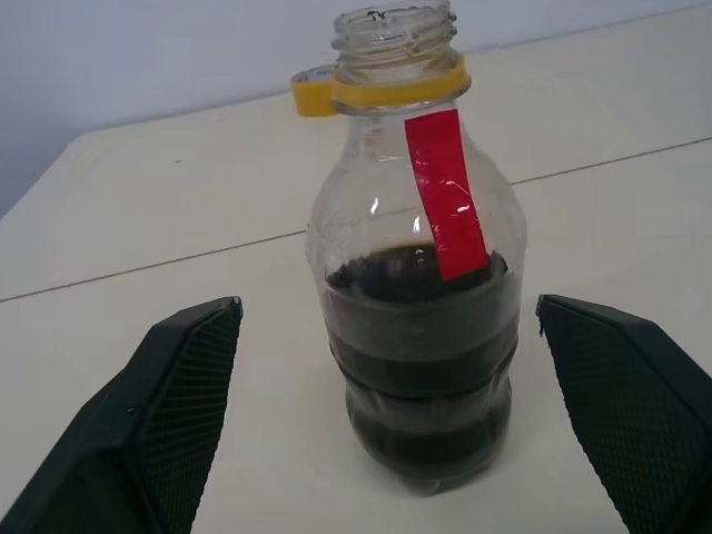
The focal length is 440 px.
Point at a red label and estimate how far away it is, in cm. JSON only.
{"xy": [434, 136], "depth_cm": 10.8}
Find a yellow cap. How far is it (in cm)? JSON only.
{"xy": [428, 89], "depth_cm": 10.4}
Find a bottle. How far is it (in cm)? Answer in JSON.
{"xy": [418, 336], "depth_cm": 12.4}
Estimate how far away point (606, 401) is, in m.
0.08
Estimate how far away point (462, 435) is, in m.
0.15
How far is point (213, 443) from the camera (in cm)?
7.9
